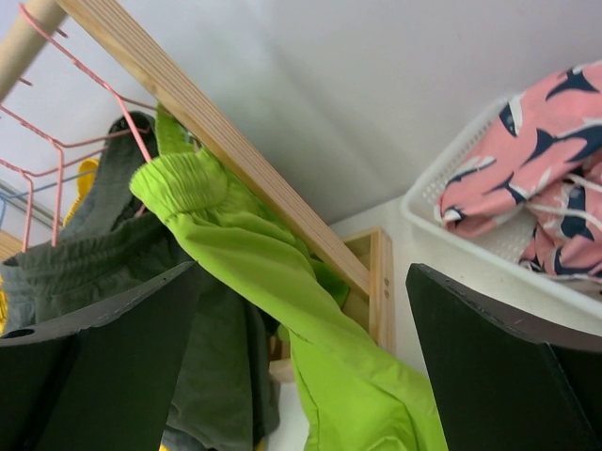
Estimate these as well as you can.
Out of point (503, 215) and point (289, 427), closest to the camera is point (503, 215).
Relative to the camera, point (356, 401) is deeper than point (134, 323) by 16 inches.
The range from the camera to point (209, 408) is 18 inches.
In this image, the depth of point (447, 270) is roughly 22 inches.
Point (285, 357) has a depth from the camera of 25 inches.
